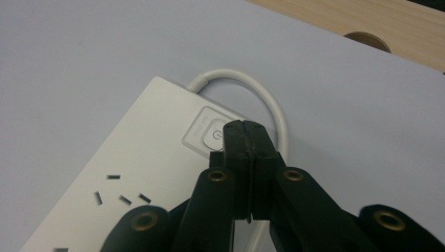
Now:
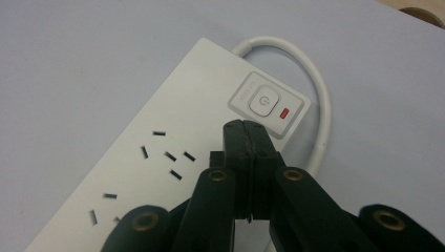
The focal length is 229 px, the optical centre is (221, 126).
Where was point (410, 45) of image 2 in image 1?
[357, 68]
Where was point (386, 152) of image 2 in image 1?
[345, 174]
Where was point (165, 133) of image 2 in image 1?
[119, 176]
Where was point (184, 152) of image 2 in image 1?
[139, 195]
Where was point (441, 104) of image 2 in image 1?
[390, 122]
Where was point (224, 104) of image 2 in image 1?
[178, 141]
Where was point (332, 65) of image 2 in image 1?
[286, 92]
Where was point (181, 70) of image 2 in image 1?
[135, 110]
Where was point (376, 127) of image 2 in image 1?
[333, 149]
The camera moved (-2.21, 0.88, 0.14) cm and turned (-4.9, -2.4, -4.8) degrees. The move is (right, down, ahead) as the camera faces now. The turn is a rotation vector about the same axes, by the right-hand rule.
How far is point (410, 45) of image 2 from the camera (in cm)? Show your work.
In image 1: (357, 68)
Lens distortion: small
Without the rotation = (357, 68) rotated by (4.9, 2.4, 4.8) degrees = (379, 58)
Parallax in x = 379 - 410 = -31 px
Pixels from centre = 379 - 221 = 158 px
Depth = (focal length * move right - pixels from centre * move ahead) / parallax = (229 * (-2.21) - 158 * 0.14) / (-31) = (-506.09 - 22.12) / (-31) = -528.21 / (-31) = 17.0 cm
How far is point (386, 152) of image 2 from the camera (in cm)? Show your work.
In image 1: (345, 174)
Lens distortion: small
Without the rotation = (345, 174) rotated by (4.9, 2.4, 4.8) degrees = (352, 165)
Parallax in x = 352 - 386 = -34 px
Pixels from centre = 352 - 221 = 131 px
Depth = (focal length * move right - pixels from centre * move ahead) / parallax = (229 * (-2.21) - 131 * 0.14) / (-34) = (-506.09 - 18.34) / (-34) = -524.43 / (-34) = 15.4 cm
